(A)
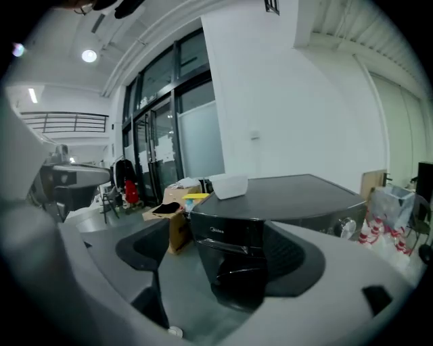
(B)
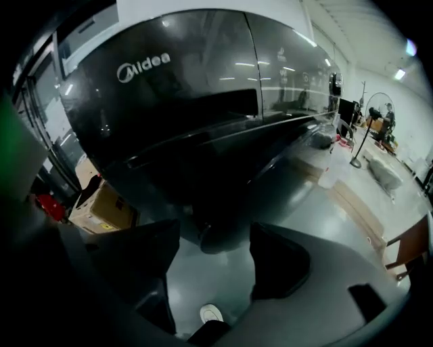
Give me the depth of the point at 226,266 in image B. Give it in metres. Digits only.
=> 0.52
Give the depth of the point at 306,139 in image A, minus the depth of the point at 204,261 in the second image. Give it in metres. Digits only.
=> 0.28
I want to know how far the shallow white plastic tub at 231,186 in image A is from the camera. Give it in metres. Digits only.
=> 0.41
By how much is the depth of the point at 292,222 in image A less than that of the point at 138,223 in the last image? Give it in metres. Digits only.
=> 0.56
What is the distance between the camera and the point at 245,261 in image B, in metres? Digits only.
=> 0.52
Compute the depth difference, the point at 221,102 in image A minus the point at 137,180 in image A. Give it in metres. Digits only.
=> -1.28
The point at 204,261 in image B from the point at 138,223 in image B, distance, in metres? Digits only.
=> 0.70
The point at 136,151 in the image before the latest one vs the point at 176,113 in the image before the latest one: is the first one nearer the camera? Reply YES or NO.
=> NO
